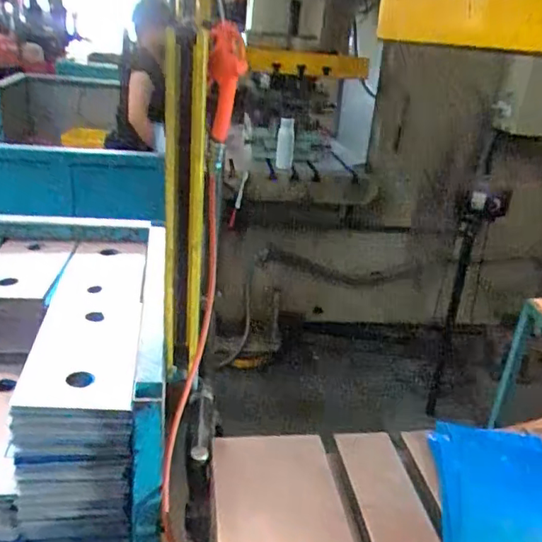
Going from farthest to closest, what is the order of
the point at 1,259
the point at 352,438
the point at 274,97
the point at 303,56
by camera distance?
the point at 274,97
the point at 303,56
the point at 1,259
the point at 352,438

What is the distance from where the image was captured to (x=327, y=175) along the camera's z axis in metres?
2.619

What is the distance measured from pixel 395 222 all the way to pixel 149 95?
1303 mm

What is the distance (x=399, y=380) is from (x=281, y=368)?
0.613 metres

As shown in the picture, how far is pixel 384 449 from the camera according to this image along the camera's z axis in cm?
79.7

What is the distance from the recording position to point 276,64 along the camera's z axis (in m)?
2.332

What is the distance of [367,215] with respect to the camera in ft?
8.751

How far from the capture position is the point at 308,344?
2.791 meters

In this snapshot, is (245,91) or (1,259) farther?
(245,91)

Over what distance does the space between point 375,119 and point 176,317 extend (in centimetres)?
218.4

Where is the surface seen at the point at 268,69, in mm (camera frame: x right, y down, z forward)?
(-11, -899, 2412)

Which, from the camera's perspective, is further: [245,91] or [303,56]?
[245,91]

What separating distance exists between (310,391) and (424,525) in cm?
197.5

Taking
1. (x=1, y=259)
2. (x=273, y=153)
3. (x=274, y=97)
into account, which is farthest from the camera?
(x=274, y=97)

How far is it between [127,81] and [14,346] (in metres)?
1.979

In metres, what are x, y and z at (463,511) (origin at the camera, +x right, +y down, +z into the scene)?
(0.282, 0.353, 0.794)

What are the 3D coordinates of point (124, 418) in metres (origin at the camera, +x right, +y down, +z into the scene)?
(-0.188, 0.188, 0.690)

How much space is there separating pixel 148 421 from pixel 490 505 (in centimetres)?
50.8

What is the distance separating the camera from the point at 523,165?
235.1 centimetres

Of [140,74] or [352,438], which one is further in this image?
[140,74]

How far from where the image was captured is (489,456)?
31.43 inches

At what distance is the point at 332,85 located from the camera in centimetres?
240.4

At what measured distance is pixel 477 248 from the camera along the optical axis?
2.645 metres
